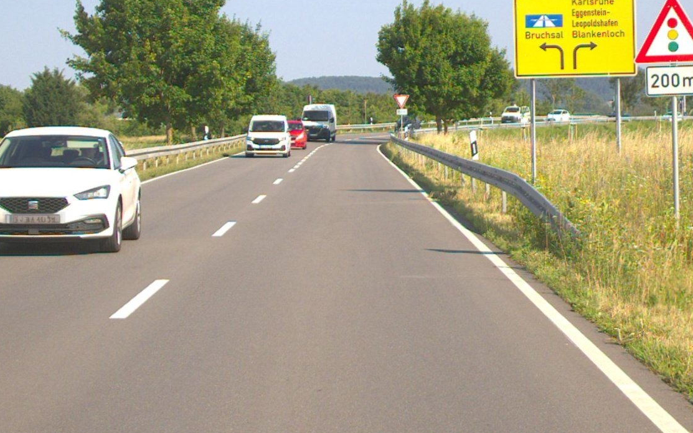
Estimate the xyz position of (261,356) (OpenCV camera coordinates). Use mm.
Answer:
(-550, 902, 13859)

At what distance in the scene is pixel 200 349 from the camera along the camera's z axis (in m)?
14.3

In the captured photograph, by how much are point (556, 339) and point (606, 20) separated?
29165 mm

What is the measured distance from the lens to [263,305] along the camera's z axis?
693 inches

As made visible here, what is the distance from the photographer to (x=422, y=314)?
16865 mm

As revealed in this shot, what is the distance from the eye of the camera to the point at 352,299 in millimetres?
18278

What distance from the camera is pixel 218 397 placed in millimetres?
11895

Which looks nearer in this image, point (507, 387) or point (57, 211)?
point (507, 387)

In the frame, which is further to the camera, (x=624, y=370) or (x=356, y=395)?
(x=624, y=370)

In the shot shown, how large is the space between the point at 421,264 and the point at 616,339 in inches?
308

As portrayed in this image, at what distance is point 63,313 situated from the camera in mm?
16973

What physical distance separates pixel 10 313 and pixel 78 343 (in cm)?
251

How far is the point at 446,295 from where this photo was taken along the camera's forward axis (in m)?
18.6

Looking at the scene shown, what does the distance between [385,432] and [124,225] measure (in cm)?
1512

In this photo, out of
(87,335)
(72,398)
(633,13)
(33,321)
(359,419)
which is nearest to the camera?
(359,419)

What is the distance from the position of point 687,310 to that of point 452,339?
7.93ft

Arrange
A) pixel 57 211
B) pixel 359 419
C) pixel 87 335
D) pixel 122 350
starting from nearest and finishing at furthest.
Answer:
pixel 359 419
pixel 122 350
pixel 87 335
pixel 57 211

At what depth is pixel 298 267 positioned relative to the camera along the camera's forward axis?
869 inches

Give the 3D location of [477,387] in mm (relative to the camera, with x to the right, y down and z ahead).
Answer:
(758, 983, 12380)

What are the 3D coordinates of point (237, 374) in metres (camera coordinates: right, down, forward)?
(-0.66, 0.95, 12.92)

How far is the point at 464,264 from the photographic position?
22585 mm

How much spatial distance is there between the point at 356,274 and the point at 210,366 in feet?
25.5

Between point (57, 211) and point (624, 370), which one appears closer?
point (624, 370)
